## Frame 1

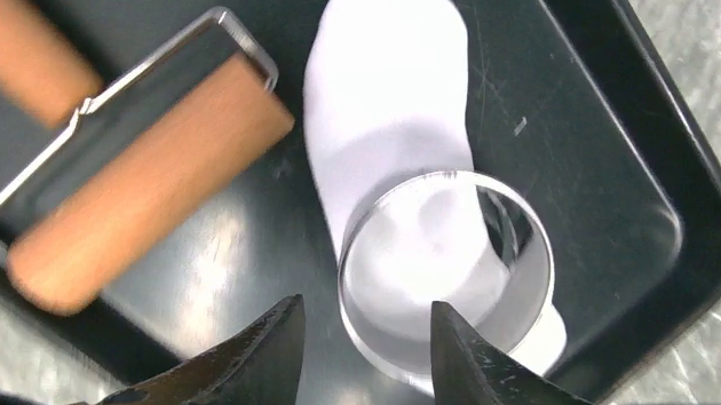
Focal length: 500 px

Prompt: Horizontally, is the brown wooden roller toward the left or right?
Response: left

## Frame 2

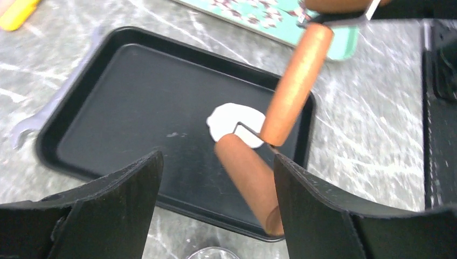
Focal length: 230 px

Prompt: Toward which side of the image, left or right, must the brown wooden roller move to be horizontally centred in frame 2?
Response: left

